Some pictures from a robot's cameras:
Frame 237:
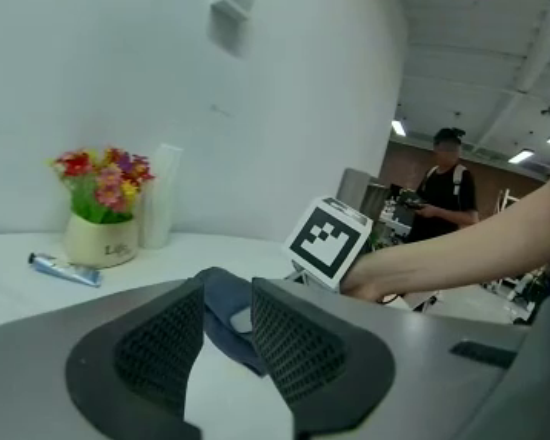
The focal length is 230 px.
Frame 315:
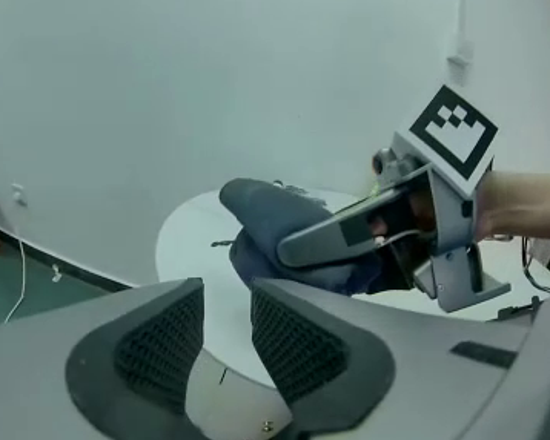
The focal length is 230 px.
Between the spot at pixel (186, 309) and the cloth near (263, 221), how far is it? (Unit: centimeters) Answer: 12.0 cm.
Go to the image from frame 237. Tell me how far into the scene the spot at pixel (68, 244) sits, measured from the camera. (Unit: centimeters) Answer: 29.3 cm.
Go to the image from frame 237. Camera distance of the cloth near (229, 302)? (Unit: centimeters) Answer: 29.8 cm.
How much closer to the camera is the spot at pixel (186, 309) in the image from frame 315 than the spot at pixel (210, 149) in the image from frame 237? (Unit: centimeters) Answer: 43.2 cm.
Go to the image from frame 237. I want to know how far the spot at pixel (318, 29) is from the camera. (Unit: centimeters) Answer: 66.3 cm.
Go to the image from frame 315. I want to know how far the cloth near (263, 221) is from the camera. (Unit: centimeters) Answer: 20.9 cm.
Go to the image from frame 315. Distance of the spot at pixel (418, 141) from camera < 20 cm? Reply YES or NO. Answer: YES.
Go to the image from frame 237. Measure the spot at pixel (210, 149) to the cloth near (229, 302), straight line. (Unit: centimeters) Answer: 37.7 cm.
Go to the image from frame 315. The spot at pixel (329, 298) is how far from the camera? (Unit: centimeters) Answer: 10.2 cm.
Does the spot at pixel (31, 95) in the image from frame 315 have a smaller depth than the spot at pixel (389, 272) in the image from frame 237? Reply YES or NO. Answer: NO.
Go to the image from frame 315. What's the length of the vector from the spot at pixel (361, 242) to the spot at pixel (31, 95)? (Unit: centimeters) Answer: 123.8 cm.
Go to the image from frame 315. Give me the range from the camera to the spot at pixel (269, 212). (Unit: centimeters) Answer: 21.1 cm.
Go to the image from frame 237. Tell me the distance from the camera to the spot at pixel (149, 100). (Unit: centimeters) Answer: 36.2 cm.
